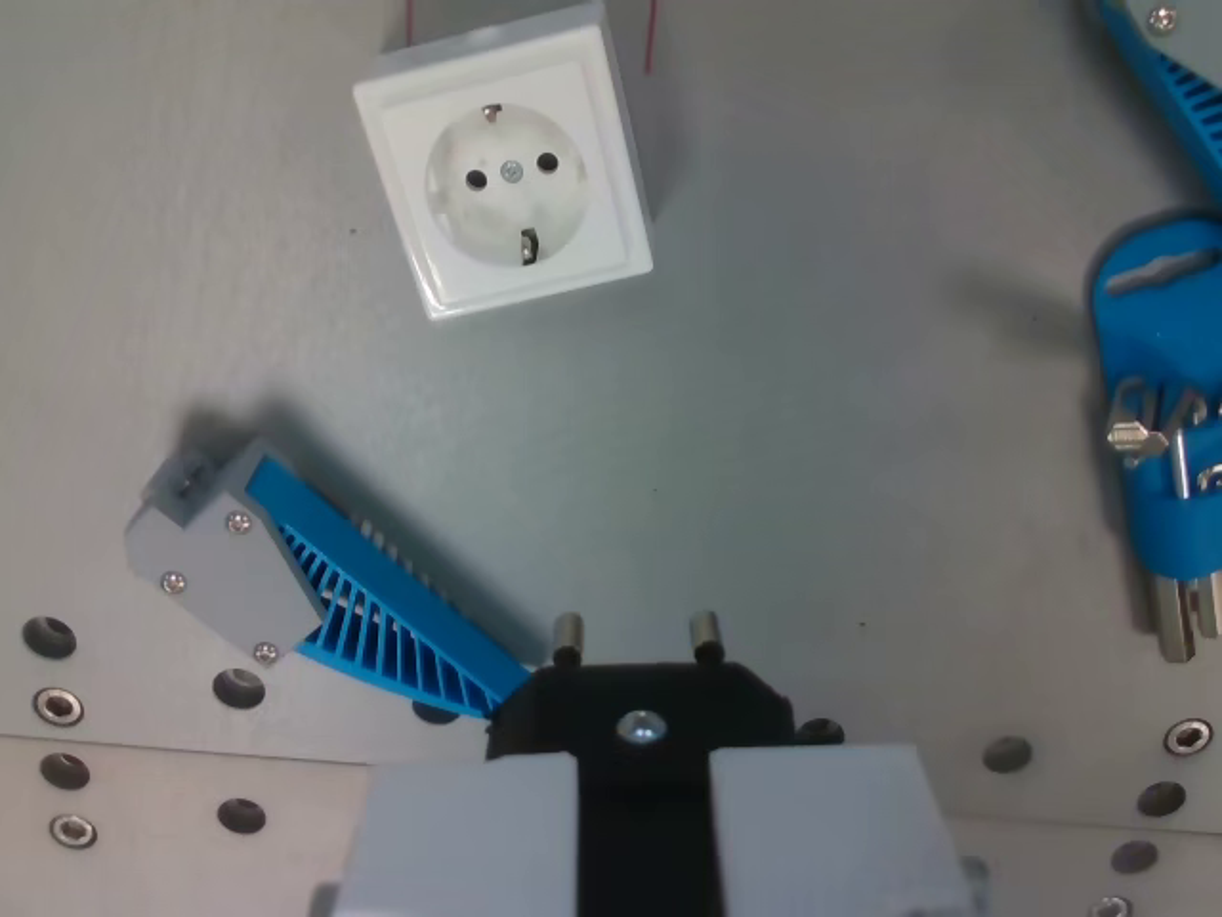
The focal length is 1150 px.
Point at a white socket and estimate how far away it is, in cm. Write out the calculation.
Position in the image: (499, 128)
Endpoints: (386, 192), (631, 134)
Size in the image = sqrt((631 - 386)^2 + (192 - 134)^2) = 252 px
Real size: about 6.2 cm
Distance = focal length * real size / size in the image = 1150 * 6.2 / 252 = 28.3 cm
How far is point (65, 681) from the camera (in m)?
0.415
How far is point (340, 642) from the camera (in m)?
0.368
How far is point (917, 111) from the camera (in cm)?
32.8
